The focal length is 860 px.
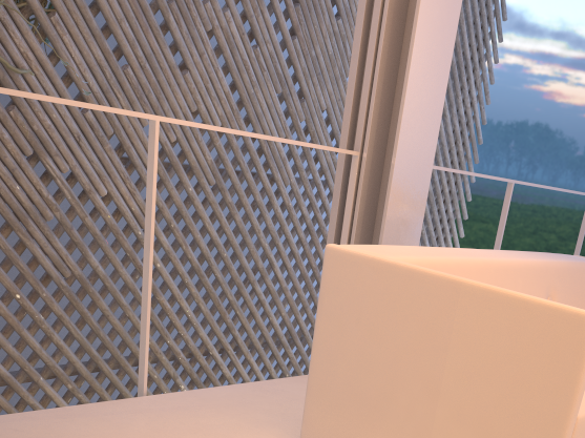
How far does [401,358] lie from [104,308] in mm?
2355

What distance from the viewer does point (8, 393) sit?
3.32m

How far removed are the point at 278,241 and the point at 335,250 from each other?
9.65ft

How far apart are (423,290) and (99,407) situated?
0.64 meters

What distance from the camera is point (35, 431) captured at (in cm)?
144

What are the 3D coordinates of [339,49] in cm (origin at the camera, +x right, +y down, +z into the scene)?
(23, -72, 465)

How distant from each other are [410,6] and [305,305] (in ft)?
8.91

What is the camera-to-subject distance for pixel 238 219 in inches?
165

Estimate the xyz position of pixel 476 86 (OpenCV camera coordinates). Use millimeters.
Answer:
(1142, -765, 6009)

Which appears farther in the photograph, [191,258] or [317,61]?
[317,61]

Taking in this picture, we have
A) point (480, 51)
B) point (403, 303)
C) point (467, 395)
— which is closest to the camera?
point (467, 395)

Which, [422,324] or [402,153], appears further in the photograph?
[402,153]

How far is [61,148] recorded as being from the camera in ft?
11.1

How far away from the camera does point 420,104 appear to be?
2.09 meters

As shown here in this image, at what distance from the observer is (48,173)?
3412mm

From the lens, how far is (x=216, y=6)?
393cm

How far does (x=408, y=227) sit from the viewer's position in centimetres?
214

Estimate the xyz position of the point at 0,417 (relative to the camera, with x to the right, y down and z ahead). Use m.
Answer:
(-0.49, 0.32, 1.49)

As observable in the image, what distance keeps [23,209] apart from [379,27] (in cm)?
163

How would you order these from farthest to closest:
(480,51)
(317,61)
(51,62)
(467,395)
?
(480,51)
(317,61)
(51,62)
(467,395)

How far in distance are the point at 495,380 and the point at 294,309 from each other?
337cm

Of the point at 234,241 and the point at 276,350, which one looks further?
the point at 276,350

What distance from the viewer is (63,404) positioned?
3448 millimetres
